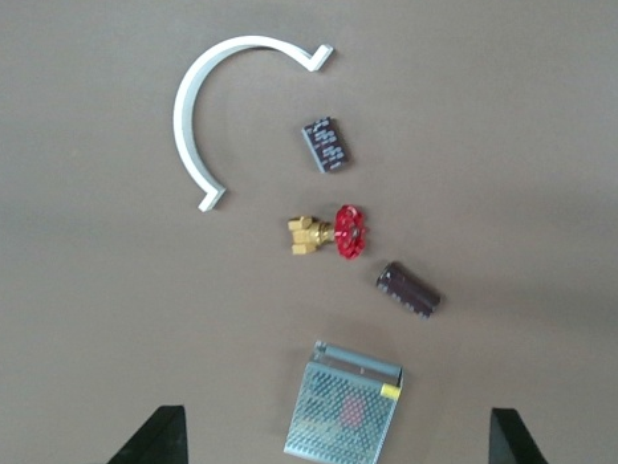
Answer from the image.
Robot, how far up or down in your own frame do you need to shift to line up with the red handwheel? -> Up: 4.9 centimetres.
Am I supposed to move up or down in my camera frame to point at the red-handled brass valve? -> Up.
How far must the fingertips go to be at the white curved clip? -> 41.6 centimetres.
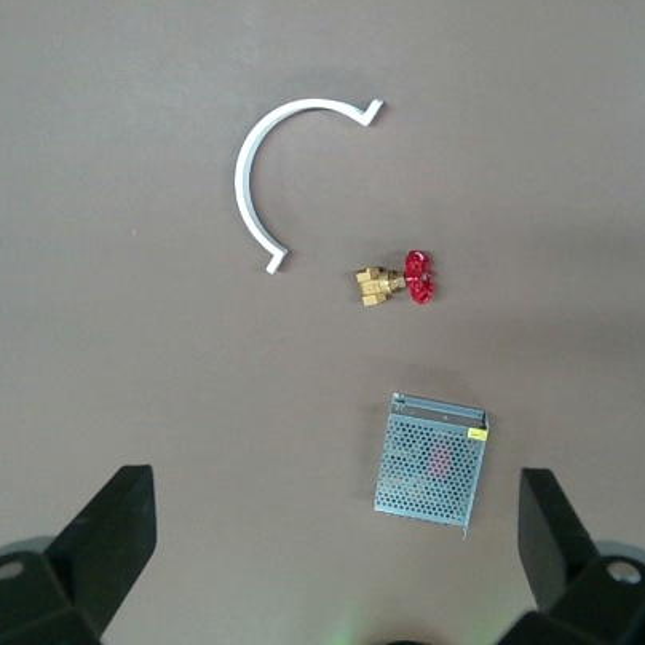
Robot, how far up or down in your own frame do you need to shift to line up with the red handwheel? -> Up: 3.0 centimetres.
